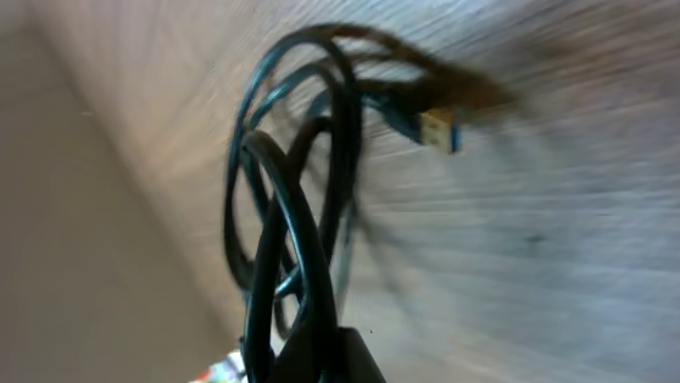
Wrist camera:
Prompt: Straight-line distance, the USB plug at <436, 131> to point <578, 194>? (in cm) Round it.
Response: About 5 cm.

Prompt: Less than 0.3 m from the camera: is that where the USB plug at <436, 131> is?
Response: Yep.

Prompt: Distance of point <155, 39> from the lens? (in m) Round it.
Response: About 0.29 m.

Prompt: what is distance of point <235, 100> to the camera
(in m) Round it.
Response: About 0.25 m.

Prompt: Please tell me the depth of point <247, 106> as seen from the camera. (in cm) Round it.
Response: About 23 cm.

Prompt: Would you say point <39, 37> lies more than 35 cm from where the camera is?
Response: Yep.

